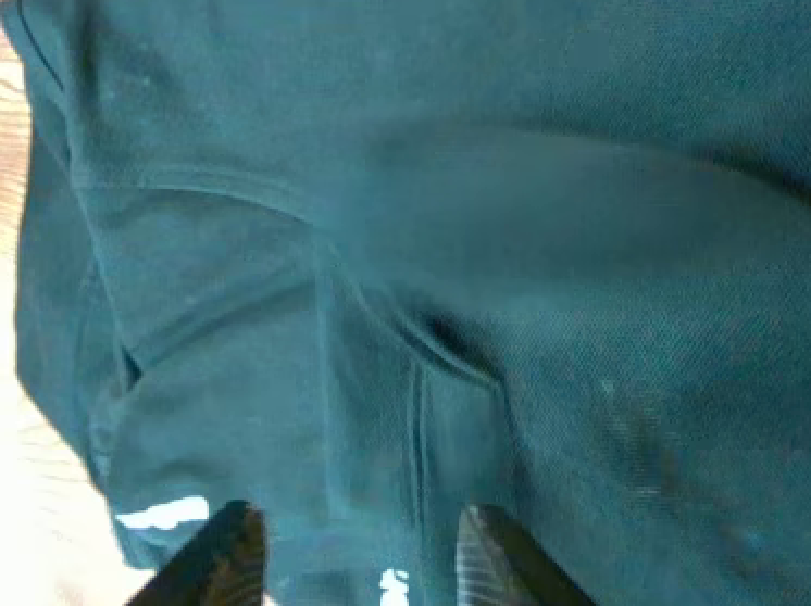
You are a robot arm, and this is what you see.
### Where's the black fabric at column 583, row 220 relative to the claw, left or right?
right

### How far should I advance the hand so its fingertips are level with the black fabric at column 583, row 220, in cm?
8 centimetres

